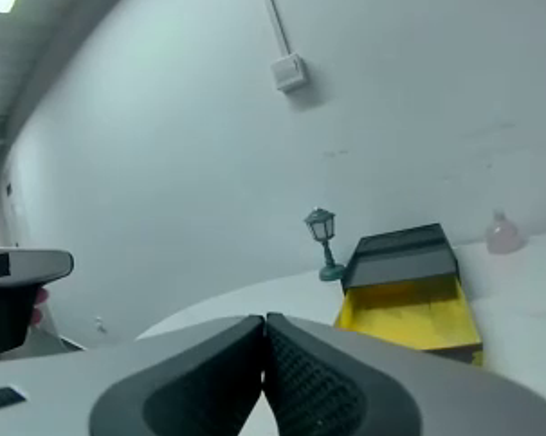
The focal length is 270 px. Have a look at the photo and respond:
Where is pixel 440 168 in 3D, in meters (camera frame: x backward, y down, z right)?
(-0.622, -0.118, 0.430)

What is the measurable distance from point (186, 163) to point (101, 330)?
5.092ft

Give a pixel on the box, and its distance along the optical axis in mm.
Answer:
(409, 305), 451 mm

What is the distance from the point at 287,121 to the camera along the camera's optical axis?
2.577 feet

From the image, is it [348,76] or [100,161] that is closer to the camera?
[348,76]

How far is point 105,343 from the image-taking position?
5.762 ft

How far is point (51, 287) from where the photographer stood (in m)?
2.17

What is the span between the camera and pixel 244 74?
817mm

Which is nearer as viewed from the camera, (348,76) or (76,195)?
(348,76)

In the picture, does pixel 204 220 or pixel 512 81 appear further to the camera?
pixel 204 220

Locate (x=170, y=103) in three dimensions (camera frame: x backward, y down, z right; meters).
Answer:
(-0.992, -0.454, -0.417)

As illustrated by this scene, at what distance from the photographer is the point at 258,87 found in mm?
804

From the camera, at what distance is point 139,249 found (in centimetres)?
127.0

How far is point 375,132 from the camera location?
67.7 centimetres

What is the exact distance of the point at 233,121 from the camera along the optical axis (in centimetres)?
87.3

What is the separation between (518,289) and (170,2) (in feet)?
4.74

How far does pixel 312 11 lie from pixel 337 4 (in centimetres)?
8.0

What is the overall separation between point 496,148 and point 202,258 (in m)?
1.03
